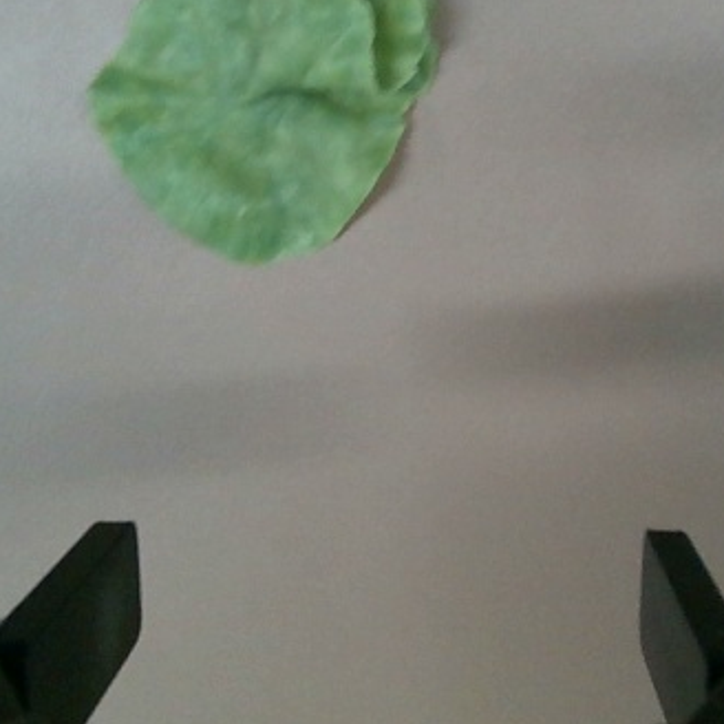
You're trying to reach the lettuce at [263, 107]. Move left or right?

Left

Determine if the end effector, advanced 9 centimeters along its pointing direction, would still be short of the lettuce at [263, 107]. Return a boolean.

True

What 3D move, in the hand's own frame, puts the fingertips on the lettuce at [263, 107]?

Left: 5.5 centimeters, then up: 10.0 centimeters, then forward: 14.9 centimeters

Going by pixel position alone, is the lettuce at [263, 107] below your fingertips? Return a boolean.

False

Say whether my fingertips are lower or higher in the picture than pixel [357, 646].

Higher

